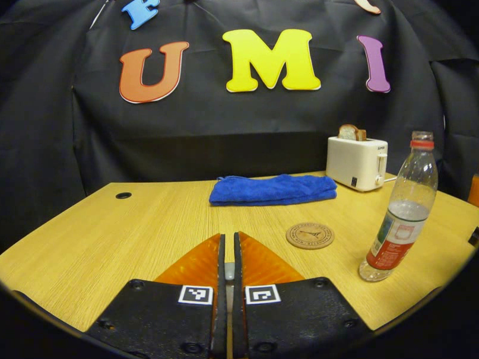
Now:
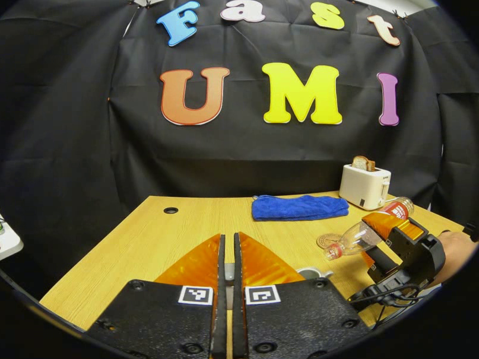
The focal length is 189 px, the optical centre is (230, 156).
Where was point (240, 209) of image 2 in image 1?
[199, 192]
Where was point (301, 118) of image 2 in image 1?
[270, 84]
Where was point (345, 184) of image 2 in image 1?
[331, 160]
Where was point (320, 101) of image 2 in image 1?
[291, 65]
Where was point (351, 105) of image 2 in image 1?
[330, 69]
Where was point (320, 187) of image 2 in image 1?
[302, 166]
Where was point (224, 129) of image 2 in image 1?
[183, 103]
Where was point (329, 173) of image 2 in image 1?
[312, 149]
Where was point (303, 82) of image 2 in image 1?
[270, 47]
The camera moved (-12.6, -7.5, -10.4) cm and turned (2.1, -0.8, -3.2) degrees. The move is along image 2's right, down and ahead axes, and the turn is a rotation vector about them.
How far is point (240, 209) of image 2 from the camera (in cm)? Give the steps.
Match in image 1: (199, 192)
Lens distortion: too large to triangulate
Depth by eye ≈ 64.9 cm
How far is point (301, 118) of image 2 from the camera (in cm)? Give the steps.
Match in image 1: (270, 84)
Lens distortion: too large to triangulate
Depth by eye ≈ 71.1 cm
